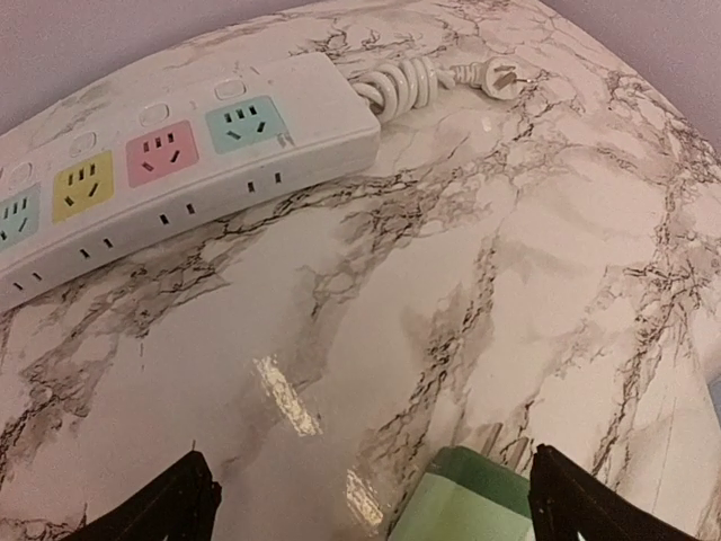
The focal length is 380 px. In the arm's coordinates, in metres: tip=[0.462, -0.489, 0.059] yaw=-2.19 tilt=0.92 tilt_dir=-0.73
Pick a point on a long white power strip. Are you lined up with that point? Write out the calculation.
Long white power strip: at (169, 147)
Where the gripper would land if lowered vertically: (356, 472)
Error right in the image ≈ -0.090 m
Error up in the image ≈ 0.130 m
Image right, in the arm's axes = (cos(yaw), sin(yaw)) = (cos(-2.19), sin(-2.19)) = (-0.580, -0.814)
Image up, in the arm's axes = (-sin(yaw), cos(yaw)) = (0.814, -0.580)
Move = error right · image right + error up · image up = -0.090 · (-0.580, -0.814) + 0.130 · (0.814, -0.580) = (0.158, -0.002) m
New position = tip + move = (0.462, -0.489) + (0.158, -0.002) = (0.620, -0.491) m
Distance to move = √(0.158² + (-0.002)²) = 0.158 m
Lined up (within 0.02 m)? 0.158 ≥ 0.02, so no
